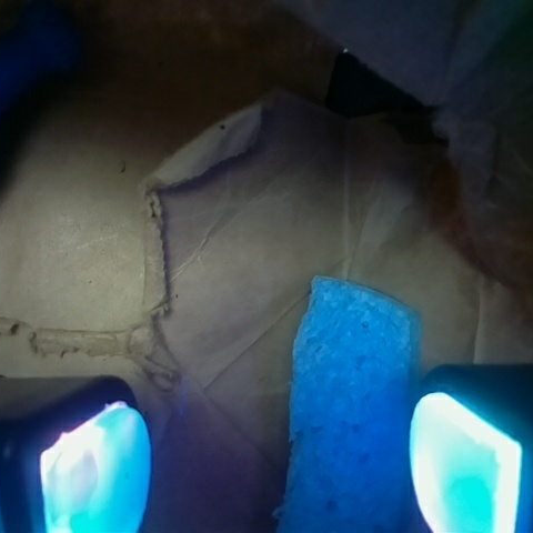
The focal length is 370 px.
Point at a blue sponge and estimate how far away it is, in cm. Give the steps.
Position in the image: (335, 494)
Edges: (290, 403), (410, 417)
Span in pixels = √((410 − 290)² + (417 − 403)²) = 121 px
Physical span ≈ 2.6 cm
Depth = focal length × physical span ÷ span in pixels = 370 × 2.6 ÷ 121 = 8.0 cm
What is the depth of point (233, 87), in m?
0.098
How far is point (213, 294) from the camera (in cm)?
8.9
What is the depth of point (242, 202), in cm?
9.0
